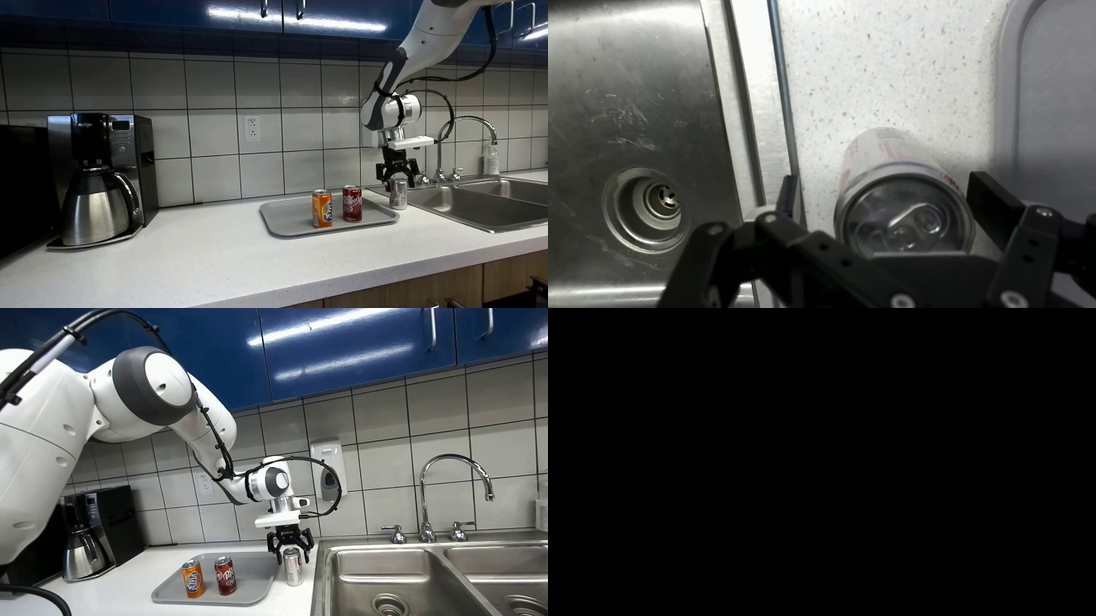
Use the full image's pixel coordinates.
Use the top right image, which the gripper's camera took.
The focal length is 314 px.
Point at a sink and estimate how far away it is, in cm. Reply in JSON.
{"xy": [668, 106], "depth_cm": 34.7}
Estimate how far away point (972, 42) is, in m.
0.208
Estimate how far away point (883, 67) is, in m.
0.216
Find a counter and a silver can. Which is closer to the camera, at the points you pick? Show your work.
Counter: at (891, 76), depth ≈ 21.6 cm
Silver can: at (899, 192), depth ≈ 12.7 cm
Comparison: 12.7 < 21.6
Closer to the camera: silver can
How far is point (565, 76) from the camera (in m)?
0.348
